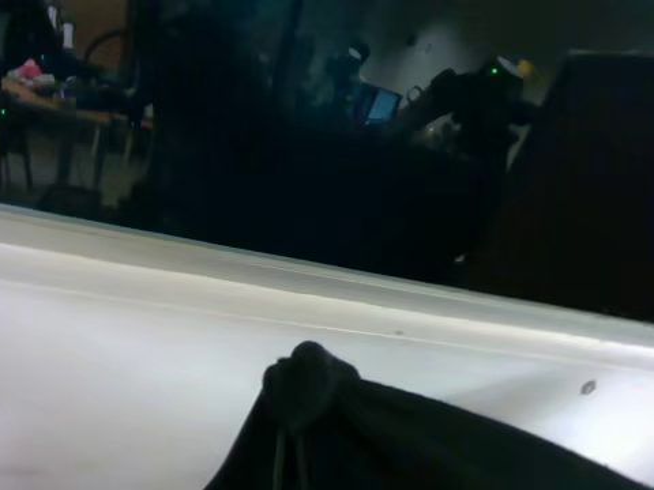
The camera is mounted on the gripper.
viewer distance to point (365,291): 38.6 cm
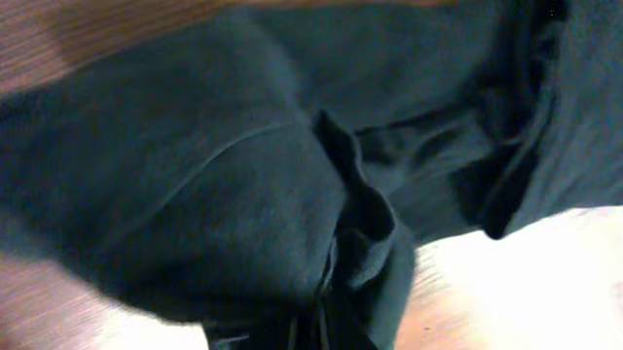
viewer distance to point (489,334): 26.8 cm
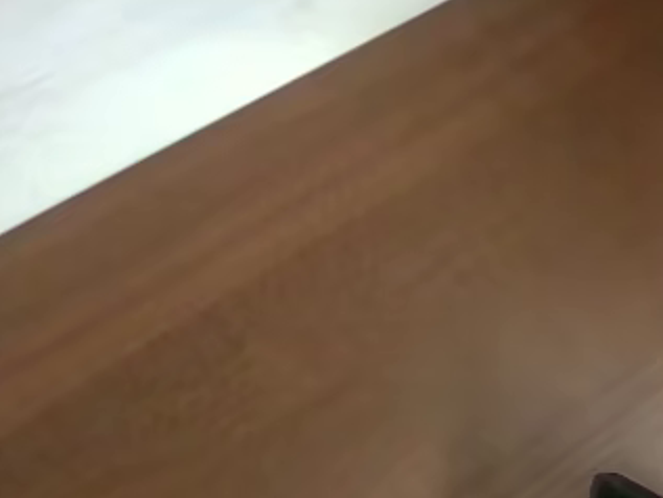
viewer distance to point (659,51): 75.3 cm
